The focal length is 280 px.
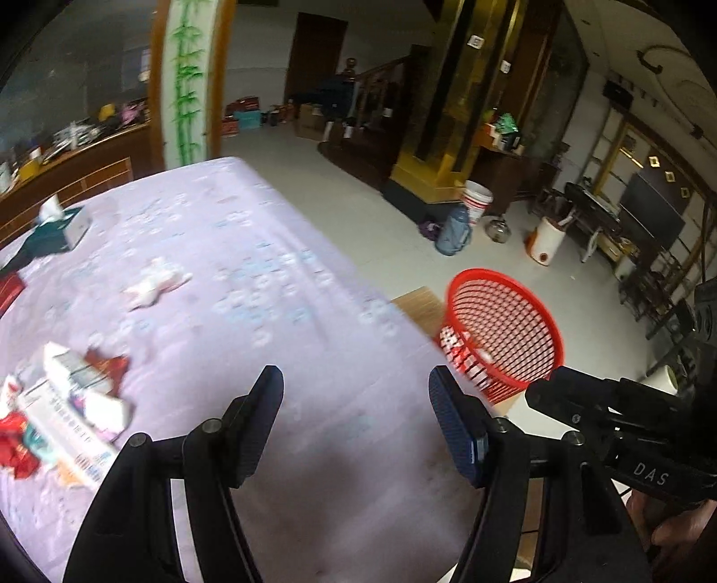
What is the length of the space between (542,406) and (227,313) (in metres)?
0.32

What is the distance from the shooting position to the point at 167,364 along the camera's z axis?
23.7 cm

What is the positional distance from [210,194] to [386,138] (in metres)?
2.72

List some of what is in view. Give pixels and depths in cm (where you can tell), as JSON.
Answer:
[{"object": "wooden sideboard", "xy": [66, 175]}, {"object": "basket", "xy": [506, 331], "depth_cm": 43.8}, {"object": "lilac flowered cloth", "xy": [234, 251], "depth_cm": 37.6}, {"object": "crumpled white tissue", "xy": [156, 282], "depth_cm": 27.1}, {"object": "blue jug", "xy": [454, 230], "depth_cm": 172.8}, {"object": "white bucket", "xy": [478, 202], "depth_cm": 211.2}]

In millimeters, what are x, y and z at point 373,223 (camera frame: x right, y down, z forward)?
(120, -554, 1983)

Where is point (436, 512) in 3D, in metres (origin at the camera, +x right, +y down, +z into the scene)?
(0.070, 0.191, 0.183)

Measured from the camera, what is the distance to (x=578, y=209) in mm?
2564

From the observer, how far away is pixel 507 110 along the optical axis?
1.98 metres

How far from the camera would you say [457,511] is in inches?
7.20

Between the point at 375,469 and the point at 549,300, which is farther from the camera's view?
the point at 549,300

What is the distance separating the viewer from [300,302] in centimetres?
33.1

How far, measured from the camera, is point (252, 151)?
2.71 meters

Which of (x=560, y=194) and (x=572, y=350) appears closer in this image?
(x=572, y=350)

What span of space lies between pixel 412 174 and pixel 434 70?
877mm

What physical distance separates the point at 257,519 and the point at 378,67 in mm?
3446

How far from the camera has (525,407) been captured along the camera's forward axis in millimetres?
1143

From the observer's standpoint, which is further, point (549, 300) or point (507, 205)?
point (507, 205)

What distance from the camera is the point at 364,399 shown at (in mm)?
259
